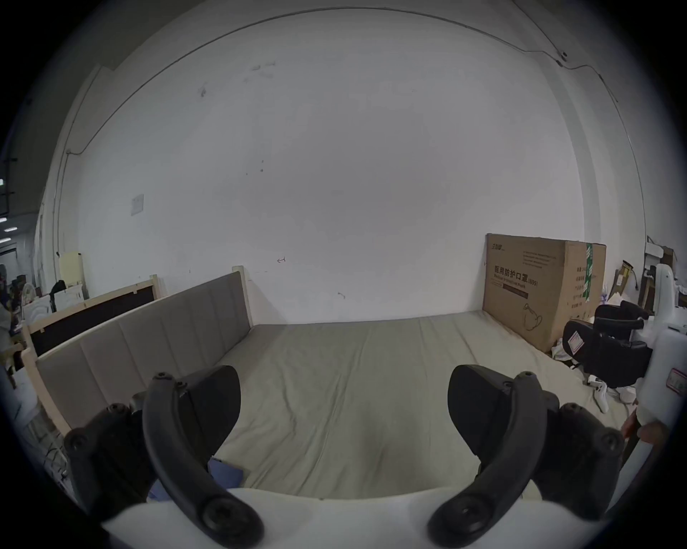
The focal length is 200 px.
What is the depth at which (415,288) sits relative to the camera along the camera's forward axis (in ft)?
3.70

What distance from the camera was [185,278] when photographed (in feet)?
3.85

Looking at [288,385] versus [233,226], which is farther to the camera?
[233,226]

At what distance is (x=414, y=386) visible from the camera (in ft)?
1.93

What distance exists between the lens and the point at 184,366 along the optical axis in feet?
1.82

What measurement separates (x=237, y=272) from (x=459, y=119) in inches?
64.82

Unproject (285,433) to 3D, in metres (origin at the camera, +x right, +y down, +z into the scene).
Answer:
(-0.158, 0.427, 0.427)

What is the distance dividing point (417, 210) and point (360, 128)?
0.57 metres

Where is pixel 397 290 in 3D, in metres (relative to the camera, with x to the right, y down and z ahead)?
(0.305, 0.087, 1.133)

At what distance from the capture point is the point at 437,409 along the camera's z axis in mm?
469

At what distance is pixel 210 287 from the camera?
2.645 feet

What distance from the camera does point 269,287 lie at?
1.16 m

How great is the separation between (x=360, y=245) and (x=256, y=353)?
0.77 meters

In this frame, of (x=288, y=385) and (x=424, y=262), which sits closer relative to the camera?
(x=288, y=385)

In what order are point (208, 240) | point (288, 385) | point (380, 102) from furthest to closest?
point (208, 240)
point (380, 102)
point (288, 385)

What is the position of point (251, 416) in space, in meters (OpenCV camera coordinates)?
(-0.277, 0.426, 0.477)

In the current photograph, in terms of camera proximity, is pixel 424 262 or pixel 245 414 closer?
pixel 245 414

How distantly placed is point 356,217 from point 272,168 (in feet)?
1.86

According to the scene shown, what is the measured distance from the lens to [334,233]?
1.09 m

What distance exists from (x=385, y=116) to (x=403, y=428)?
4.669 feet

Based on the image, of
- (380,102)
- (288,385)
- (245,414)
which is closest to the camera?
(245,414)

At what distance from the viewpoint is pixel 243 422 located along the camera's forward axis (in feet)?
1.47

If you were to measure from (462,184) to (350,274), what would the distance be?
855 mm
